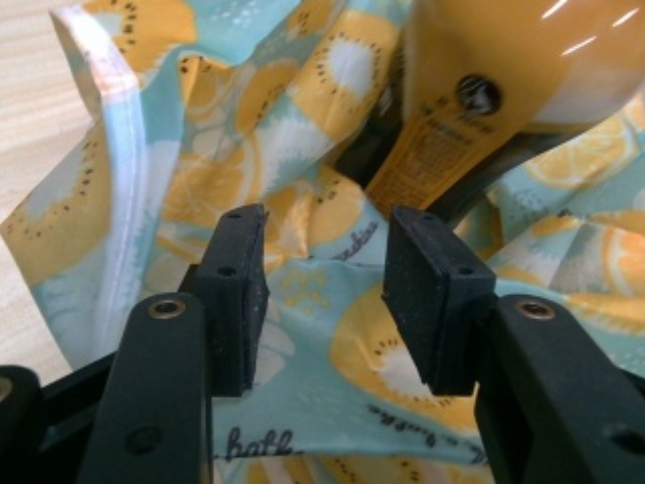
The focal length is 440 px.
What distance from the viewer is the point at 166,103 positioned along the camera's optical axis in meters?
0.122

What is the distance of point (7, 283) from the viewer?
0.542 feet

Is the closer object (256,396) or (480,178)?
(256,396)

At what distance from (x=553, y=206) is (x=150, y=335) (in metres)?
0.182

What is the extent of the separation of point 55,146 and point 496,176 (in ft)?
0.606

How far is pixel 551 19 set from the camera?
9.2cm

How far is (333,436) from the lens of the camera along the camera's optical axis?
0.103 metres

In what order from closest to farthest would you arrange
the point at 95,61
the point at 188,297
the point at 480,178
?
the point at 188,297 < the point at 95,61 < the point at 480,178

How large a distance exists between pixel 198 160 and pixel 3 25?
159 millimetres

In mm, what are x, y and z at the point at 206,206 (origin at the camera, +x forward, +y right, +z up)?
(142, -38, 12)

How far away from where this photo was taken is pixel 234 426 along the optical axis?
0.280ft

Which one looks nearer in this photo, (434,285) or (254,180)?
(434,285)

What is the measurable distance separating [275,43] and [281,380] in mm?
107

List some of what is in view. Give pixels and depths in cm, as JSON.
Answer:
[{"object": "bottle", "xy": [519, 69], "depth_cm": 9.7}, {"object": "cloth", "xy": [295, 132], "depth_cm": 13.7}]

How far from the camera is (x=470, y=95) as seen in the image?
107mm

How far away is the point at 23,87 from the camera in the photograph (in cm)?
19.9

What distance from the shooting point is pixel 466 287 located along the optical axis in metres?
0.080

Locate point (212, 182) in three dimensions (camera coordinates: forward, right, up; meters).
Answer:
(0.144, -0.037, 0.020)
